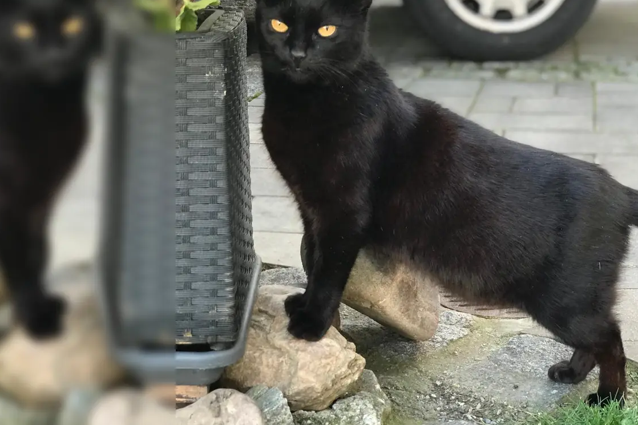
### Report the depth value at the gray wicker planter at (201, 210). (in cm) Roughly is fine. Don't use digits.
one hundred eleven centimetres

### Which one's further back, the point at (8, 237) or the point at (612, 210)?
the point at (612, 210)

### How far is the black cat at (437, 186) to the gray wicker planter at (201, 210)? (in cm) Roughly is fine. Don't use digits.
twenty-eight centimetres

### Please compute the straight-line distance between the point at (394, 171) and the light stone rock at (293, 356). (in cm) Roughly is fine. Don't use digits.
twenty-four centimetres

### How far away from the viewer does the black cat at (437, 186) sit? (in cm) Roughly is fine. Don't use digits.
one hundred twenty-four centimetres

